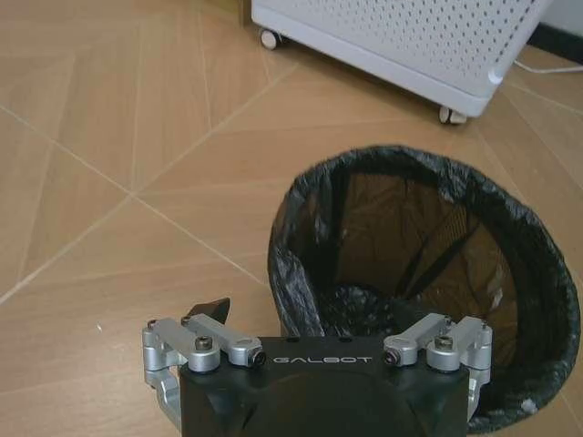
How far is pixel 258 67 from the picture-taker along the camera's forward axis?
0.786 m

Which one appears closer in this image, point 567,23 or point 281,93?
point 281,93

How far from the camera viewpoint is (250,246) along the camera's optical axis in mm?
555

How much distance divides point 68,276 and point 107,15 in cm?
67.8

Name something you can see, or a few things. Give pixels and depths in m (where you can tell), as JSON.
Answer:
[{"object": "floor", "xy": [137, 137], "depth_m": 0.654}, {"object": "trash bin", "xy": [419, 273]}]

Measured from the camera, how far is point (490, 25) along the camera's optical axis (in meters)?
0.596

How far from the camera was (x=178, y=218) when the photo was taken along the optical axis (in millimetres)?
571

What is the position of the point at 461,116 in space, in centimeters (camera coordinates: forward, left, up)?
(72.5, -34.5, 21.7)

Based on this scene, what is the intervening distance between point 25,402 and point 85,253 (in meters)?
0.198

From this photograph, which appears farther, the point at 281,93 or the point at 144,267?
the point at 281,93

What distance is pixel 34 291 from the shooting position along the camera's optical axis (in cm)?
48.9

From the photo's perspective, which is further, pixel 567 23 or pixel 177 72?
pixel 567 23

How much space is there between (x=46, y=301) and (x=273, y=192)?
1.202 feet

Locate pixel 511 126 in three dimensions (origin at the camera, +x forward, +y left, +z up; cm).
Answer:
(76.0, -47.0, 20.9)

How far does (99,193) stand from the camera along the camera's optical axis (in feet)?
1.915

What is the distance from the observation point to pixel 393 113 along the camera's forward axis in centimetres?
74.3

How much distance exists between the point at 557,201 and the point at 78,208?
0.835 metres

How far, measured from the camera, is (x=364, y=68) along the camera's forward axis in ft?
2.460
